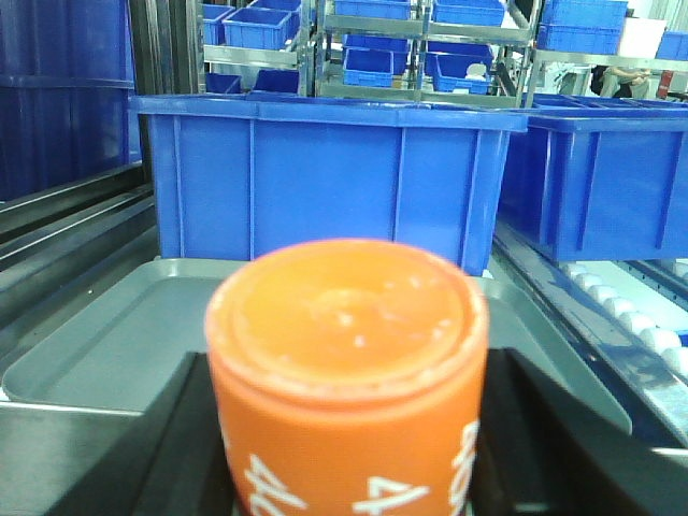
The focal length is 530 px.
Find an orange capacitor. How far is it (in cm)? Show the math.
Position in the image: (346, 366)
Edges: (212, 377), (484, 377)
Size in the image = 484 − 212 = 272 px
Actual size ≈ 4.0 cm
Distance from the camera = focal length × actual size ÷ size in the image = 530 × 4.0 ÷ 272 = 7.8 cm
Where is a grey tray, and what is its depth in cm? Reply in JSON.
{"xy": [97, 355], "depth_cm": 36.8}
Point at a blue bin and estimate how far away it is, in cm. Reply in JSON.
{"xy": [323, 176], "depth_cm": 48.9}
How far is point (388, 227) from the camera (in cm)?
50.6
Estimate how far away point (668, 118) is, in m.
0.603
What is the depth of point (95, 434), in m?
0.263
